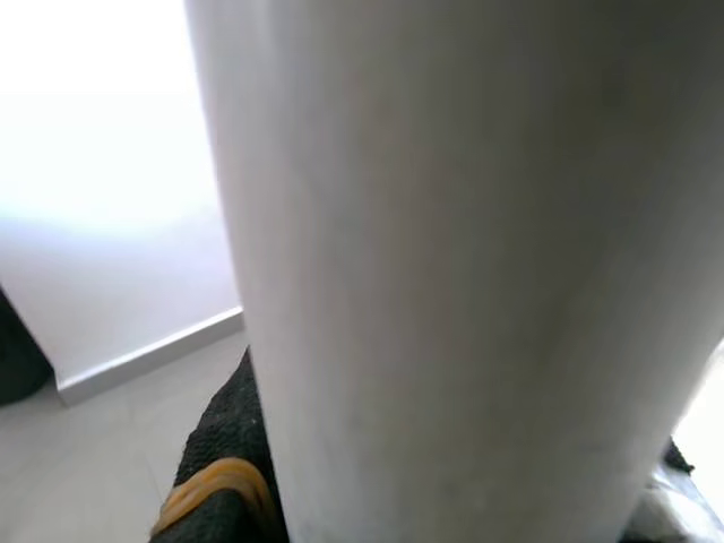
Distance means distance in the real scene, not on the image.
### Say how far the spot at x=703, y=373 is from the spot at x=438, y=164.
4.3 cm.

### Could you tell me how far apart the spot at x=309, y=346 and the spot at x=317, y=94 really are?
2.7 cm.

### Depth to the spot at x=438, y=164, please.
4.0 cm.

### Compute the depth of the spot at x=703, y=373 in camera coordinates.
5.5 cm.

